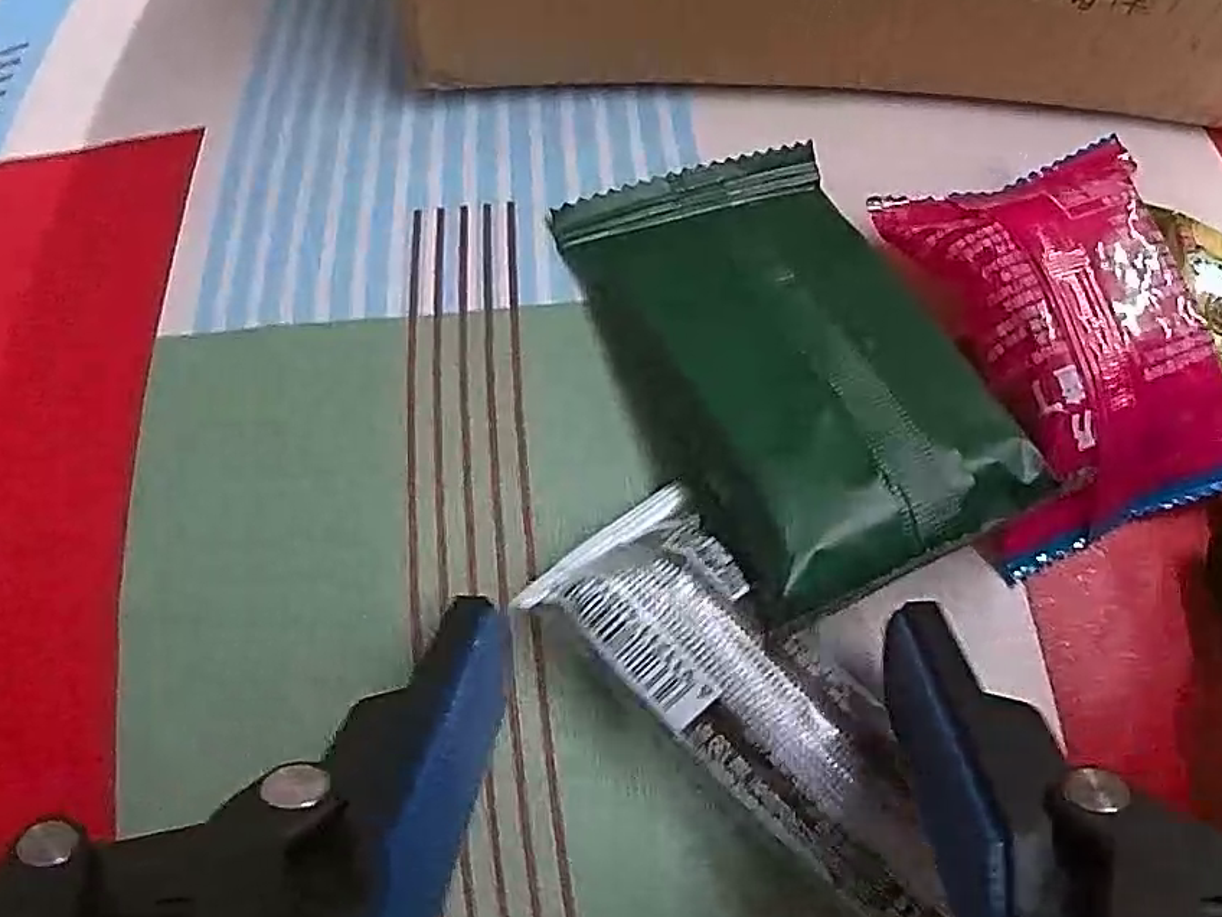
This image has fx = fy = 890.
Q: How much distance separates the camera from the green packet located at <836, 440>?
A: approx. 0.125 m
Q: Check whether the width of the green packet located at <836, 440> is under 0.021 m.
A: no
